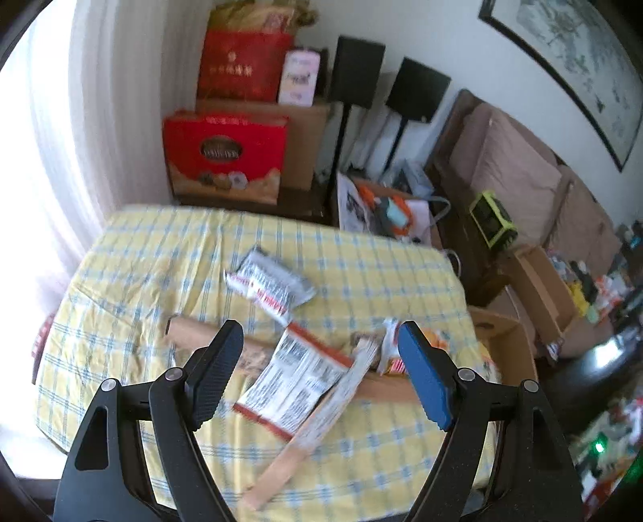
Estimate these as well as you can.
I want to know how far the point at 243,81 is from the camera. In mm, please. roughly 503 mm
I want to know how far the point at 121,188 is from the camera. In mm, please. roughly 346 mm
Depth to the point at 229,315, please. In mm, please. roughly 262 mm
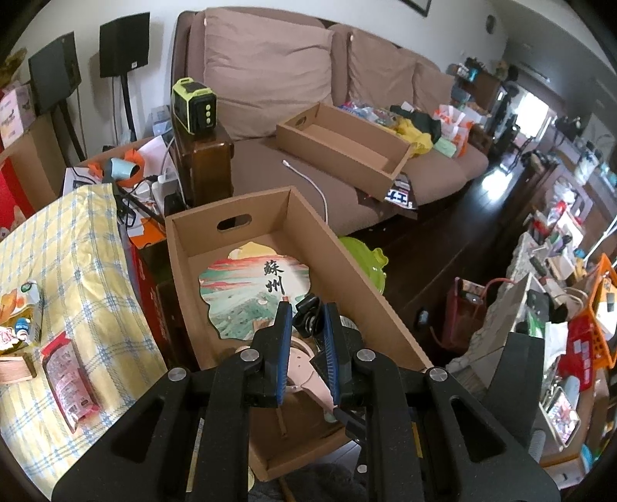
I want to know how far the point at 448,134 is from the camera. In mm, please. roughly 952 mm
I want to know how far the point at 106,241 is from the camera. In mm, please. roughly 200 mm
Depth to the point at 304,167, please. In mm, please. roughly 649 mm
